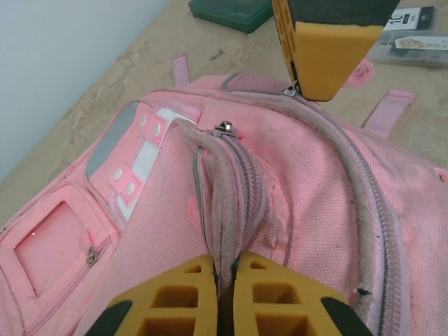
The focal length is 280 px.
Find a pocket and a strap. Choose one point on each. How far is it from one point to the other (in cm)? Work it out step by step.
Pocket: pixel (44, 267), depth ≈ 28.8 cm
Strap: pixel (380, 124), depth ≈ 29.2 cm
Offset in the image plane ≈ 39.0 cm
Depth offset = 29.2 - 28.8 = 0.4 cm
Distance = sqrt(offset in the image plane^2 + depth offset^2) = sqrt(39.0^2 + 0.4^2) = 39.0 cm
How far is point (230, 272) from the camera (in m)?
0.08
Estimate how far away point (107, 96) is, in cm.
53.0
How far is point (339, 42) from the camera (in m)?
0.10
